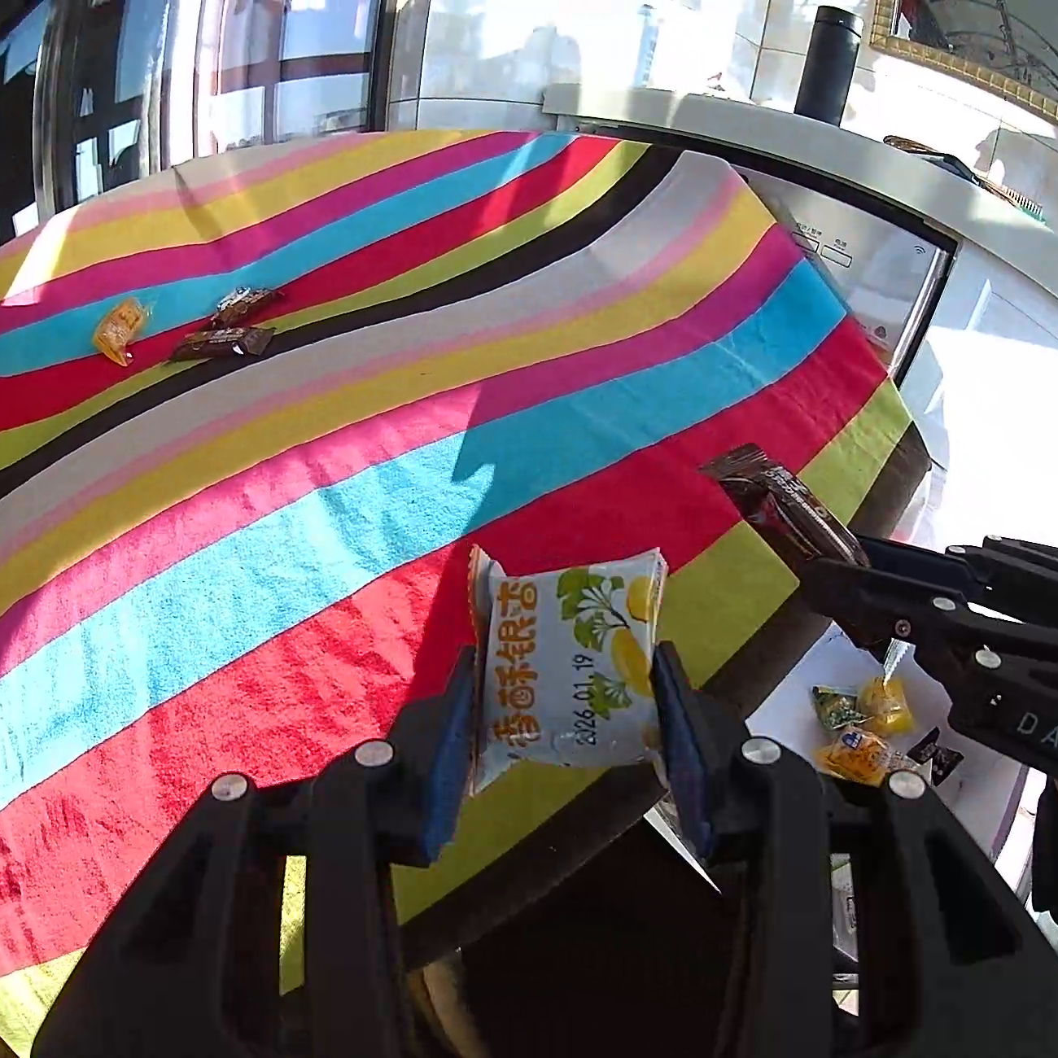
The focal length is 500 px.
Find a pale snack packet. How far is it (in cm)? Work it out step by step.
Pixel: (572, 663)
Endpoints: (487, 667), (648, 674)
Size in the image = √((648 - 487)² + (674 - 667)²) = 161 px
Physical size ≈ 3.5 cm
Distance from the camera = focal length × physical size / size in the image = 500 × 3.5 / 161 = 10.9 cm
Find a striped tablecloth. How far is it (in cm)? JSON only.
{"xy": [247, 504], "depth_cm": 20.3}
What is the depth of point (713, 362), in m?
0.366
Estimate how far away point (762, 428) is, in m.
0.309
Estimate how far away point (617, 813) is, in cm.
13.8
